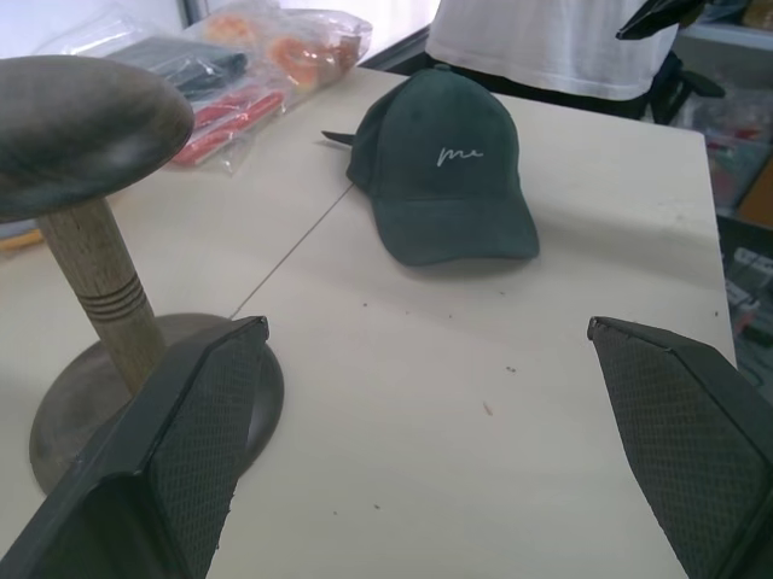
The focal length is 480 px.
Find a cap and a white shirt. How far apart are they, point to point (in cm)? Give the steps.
Cap: at (448, 168), depth ≈ 44.8 cm
White shirt: at (557, 47), depth ≈ 75.3 cm
Gap across the image ≈ 34.9 cm
Depth gap = 75.3 - 44.8 = 30.5 cm
Distance = sqrt(gap across the image^2 + depth gap^2) = sqrt(34.9^2 + 30.5^2) = 46.3 cm
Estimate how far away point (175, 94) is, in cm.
19.7
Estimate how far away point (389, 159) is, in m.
0.469
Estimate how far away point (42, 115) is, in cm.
16.1
